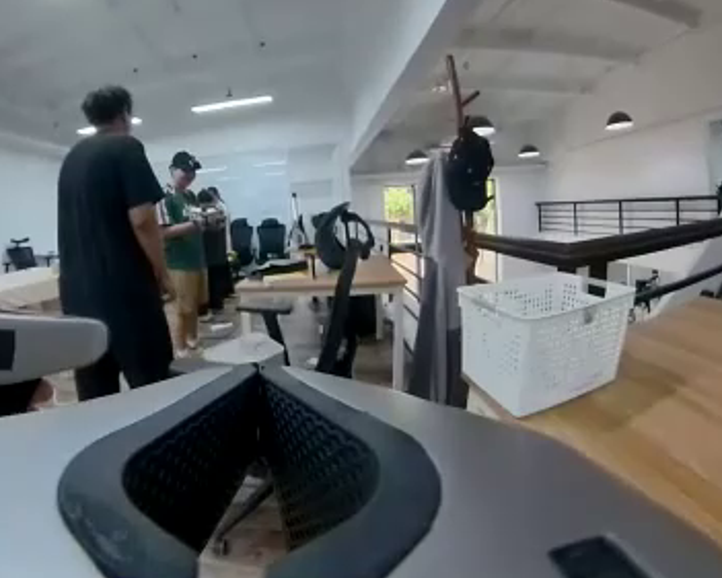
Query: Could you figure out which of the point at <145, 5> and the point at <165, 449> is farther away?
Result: The point at <145, 5>
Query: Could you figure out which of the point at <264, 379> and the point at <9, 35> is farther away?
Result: The point at <9, 35>
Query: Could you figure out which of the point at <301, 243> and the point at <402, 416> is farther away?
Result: The point at <301, 243>
